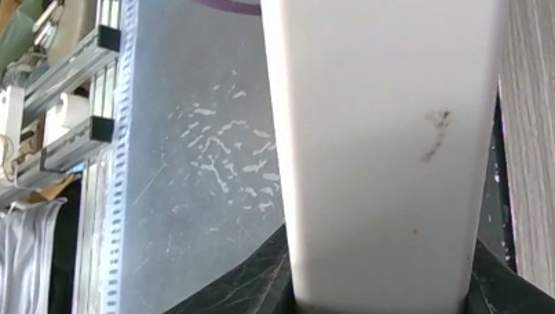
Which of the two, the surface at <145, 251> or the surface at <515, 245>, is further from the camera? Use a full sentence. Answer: Comparing the surface at <515, 245> and the surface at <145, 251>, the more distant object is the surface at <145, 251>.
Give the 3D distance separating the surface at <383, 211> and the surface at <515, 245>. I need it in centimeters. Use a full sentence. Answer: Taking depth into account, the surface at <383, 211> and the surface at <515, 245> are 25.5cm apart.
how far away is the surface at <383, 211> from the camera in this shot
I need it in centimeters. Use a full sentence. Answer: Along the camera's viewing axis, the surface at <383, 211> is 8.3cm out.
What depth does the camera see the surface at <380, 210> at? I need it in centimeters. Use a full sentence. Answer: Relative to the camera, the surface at <380, 210> sits at a depth of 8.3cm.
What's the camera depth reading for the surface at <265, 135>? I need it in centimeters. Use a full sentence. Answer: The camera depth at the surface at <265, 135> is 50.7cm.
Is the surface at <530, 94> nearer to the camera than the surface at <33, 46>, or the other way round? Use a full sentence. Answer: Checking the surface at <33, 46> against the surface at <530, 94>, the one with less depth is the surface at <530, 94>.
